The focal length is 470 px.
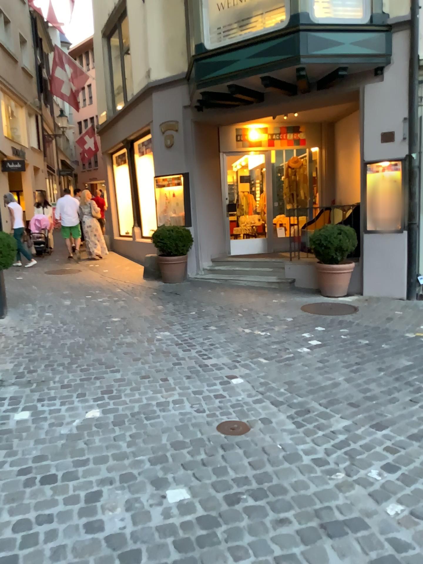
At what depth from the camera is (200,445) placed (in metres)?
2.66

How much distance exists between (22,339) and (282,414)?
303cm

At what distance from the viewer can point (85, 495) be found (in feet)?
7.18

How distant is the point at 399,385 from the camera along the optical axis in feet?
11.3

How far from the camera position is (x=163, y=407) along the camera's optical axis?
318 cm

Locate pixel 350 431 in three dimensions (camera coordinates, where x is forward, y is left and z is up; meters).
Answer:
(2.76, -0.83, -0.92)

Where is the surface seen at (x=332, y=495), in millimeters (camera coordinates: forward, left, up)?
(2148, -562, -1013)

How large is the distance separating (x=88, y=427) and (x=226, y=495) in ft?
3.59

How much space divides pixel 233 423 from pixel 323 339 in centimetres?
198

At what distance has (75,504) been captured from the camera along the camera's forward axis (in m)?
2.12

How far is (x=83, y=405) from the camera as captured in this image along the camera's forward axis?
3199 millimetres

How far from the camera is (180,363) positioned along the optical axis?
4.05 meters

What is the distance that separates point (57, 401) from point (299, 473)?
5.90 feet

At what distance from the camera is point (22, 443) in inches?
106

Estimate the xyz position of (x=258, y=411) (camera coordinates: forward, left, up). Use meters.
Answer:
(3.08, -0.31, -0.90)

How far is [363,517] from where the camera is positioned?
1993 mm
